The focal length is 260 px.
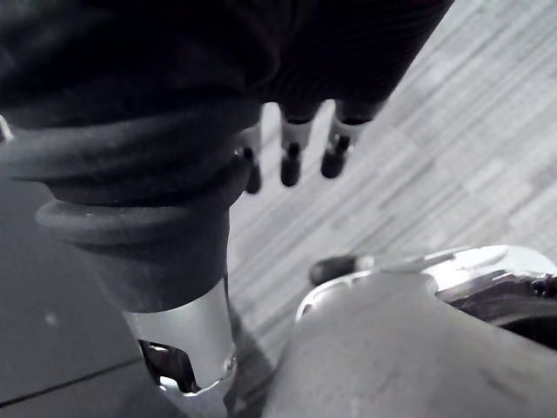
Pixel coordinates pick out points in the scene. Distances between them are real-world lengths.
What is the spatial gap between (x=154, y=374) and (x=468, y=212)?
58.3 cm

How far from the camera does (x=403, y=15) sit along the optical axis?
0.206ft

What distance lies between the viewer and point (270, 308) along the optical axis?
58.2cm

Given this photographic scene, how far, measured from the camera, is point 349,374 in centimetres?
8.9

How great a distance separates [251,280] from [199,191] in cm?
56.7

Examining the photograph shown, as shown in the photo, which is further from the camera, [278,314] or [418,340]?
[278,314]

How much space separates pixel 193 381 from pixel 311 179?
54.9 cm

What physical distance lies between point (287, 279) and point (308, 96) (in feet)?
1.717

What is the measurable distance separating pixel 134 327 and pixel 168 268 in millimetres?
21

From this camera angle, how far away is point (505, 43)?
515 millimetres

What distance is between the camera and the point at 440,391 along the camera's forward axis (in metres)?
0.077

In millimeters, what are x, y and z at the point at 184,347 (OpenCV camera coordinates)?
(-26, 37, 76)

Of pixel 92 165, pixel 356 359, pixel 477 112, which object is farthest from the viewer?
pixel 477 112

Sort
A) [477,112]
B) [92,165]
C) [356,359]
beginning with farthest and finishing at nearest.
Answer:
[477,112]
[356,359]
[92,165]

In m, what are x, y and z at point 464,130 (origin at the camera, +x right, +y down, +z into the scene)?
(0.379, -0.176, 0.517)

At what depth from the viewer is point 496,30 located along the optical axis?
0.523 metres

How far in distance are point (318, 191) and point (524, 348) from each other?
512 mm

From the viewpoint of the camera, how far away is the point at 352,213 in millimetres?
561

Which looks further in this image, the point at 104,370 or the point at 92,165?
the point at 104,370

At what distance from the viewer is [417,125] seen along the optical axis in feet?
1.791

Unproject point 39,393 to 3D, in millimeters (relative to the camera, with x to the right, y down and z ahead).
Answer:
(-238, 178, 261)

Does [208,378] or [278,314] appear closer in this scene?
[208,378]

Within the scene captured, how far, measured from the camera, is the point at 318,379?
90 mm
